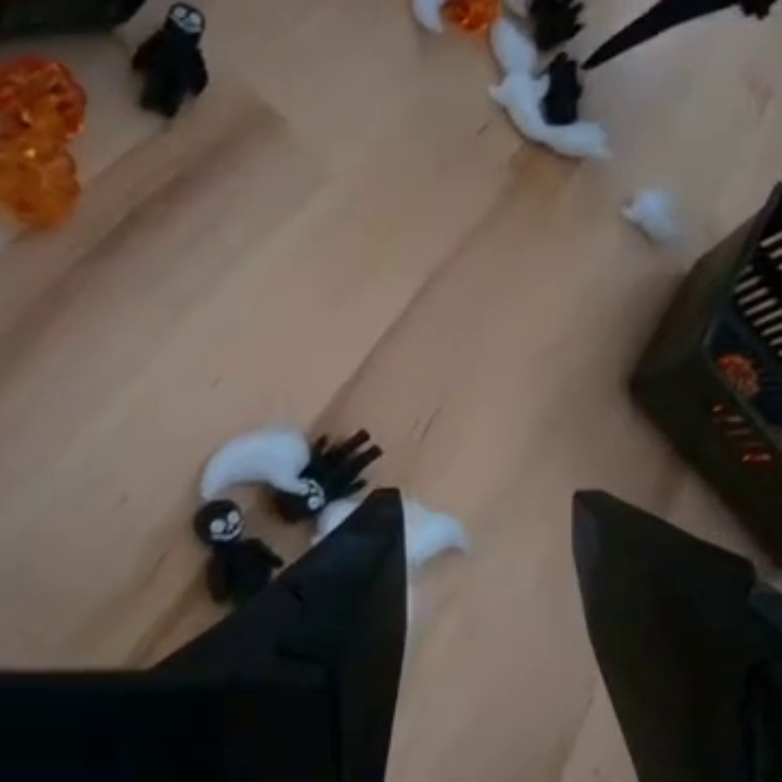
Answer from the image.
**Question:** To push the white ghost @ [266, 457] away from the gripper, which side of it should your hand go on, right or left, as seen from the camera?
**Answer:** right

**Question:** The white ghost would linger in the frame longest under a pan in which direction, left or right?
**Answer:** left

